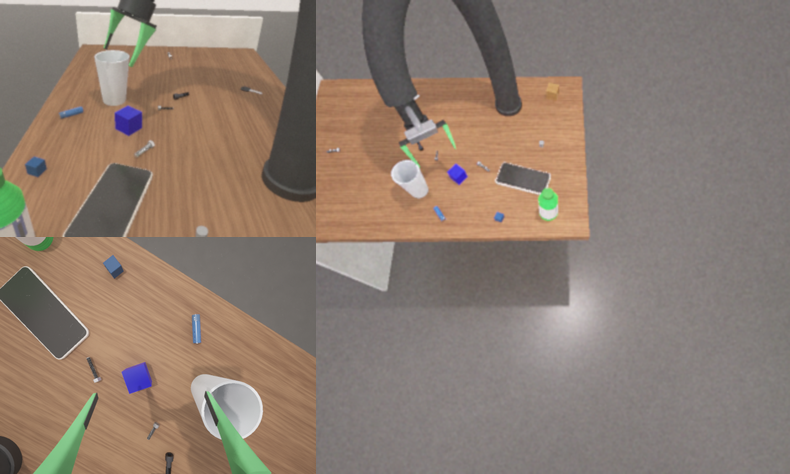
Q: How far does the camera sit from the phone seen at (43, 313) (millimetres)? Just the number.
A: 278
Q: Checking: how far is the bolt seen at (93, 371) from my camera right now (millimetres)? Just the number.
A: 285
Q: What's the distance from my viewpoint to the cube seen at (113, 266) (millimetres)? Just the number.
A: 263
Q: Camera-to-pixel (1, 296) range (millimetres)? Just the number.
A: 275
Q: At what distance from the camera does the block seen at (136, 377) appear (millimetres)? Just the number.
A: 258
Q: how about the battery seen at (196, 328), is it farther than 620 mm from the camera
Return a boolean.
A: False
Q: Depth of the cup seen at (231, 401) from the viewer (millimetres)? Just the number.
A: 251
